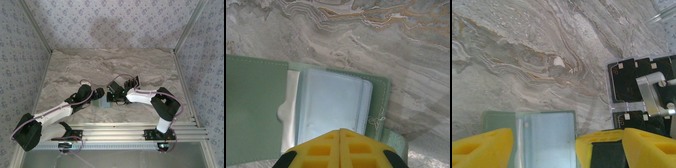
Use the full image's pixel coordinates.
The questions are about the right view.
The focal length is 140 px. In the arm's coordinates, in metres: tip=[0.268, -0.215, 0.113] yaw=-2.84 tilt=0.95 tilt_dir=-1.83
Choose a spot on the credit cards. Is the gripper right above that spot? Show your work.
Credit cards: at (625, 78)
Spot straight below the gripper: (519, 132)
Gap right in the image: about 0.190 m
Gap up in the image: about 0.099 m
Image right, in the arm's axes = (cos(yaw), sin(yaw)) = (cos(-2.84), sin(-2.84)) = (-0.955, -0.297)
Image up, in the arm's axes = (-sin(yaw), cos(yaw)) = (0.297, -0.955)
Move = gap right * image right + gap up * image up = 0.190 * (-0.955, -0.297) + 0.099 * (0.297, -0.955) = (-0.152, -0.151) m
Goal = tip + move = (0.268, -0.215) + (-0.152, -0.151) = (0.116, -0.366) m
Distance to move = sqrt((-0.152)^2 + (-0.151)^2) = 0.214 m
Lined up (within 0.02 m)? 0.214 >= 0.02, so no
